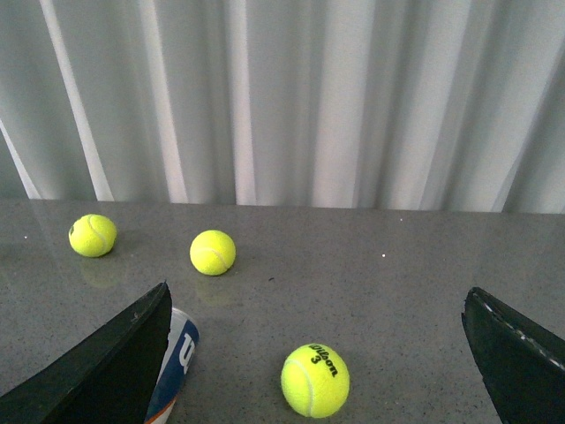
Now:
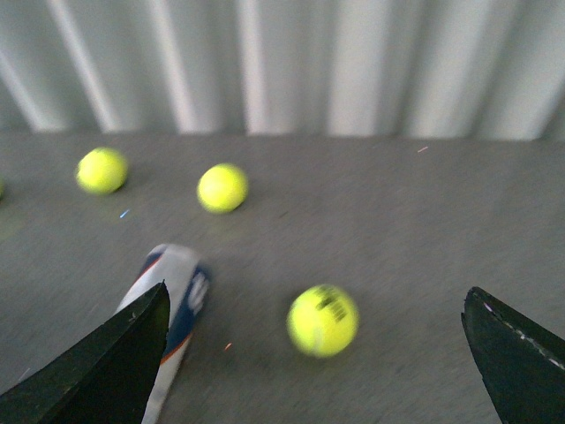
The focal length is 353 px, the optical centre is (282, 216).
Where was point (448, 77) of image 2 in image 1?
[418, 155]
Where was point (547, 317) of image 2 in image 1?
hidden
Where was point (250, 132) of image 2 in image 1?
[238, 203]
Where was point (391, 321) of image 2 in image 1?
[384, 382]
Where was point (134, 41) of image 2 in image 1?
[135, 119]
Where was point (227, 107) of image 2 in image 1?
[217, 180]
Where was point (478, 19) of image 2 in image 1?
[439, 108]
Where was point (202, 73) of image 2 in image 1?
[196, 149]
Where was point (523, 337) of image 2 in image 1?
on the gripper
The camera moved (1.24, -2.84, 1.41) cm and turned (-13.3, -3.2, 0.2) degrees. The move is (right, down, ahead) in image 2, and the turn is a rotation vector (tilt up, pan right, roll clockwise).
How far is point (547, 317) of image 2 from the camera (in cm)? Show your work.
Match in image 1: hidden, so can't triangulate
Depth by eye ~ 39.3 cm
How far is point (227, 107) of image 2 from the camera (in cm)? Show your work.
Match in image 1: (217, 180)
Lens distortion: small
Without the rotation = (217, 180) rotated by (13.3, 3.2, -0.2) degrees = (234, 95)
Shift in y = 95 - 107 = -12 px
Pixels from centre = 95 - 216 = -121 px
Depth = (focal length * move down - pixels from centre * move ahead) / shift = (353 * (-2.84) - (-121) * 1.41) / (-12) = (-1002.52 - (-170.61)) / (-12) = -831.91 / (-12) = 69.3 cm
